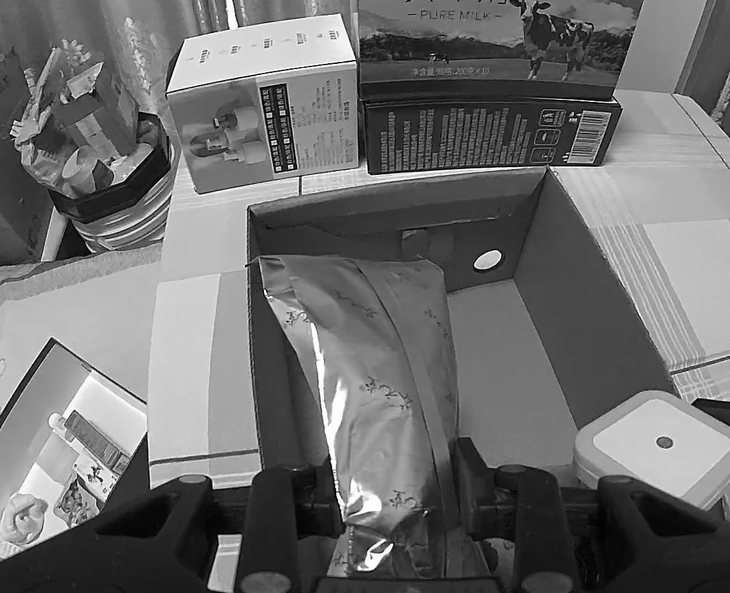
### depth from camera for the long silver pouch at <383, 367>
Roughly 11.9 centimetres.

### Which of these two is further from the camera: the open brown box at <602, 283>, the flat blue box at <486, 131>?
The flat blue box lies farther out.

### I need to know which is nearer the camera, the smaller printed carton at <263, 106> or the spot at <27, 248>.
It looks like the smaller printed carton at <263, 106> is nearer.

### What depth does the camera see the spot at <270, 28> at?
It's roughly 46.6 centimetres from the lens.

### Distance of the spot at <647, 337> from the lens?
The camera is 23.7 centimetres from the spot at <647, 337>.

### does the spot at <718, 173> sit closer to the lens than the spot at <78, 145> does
Yes

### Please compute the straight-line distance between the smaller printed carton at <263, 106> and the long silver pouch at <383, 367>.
approx 38.7 centimetres

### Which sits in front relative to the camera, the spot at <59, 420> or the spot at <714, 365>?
The spot at <714, 365> is the nearer one.

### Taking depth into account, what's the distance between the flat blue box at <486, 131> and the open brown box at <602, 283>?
The distance is about 26.1 centimetres.

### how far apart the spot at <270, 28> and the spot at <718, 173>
Close to 60.8 centimetres.

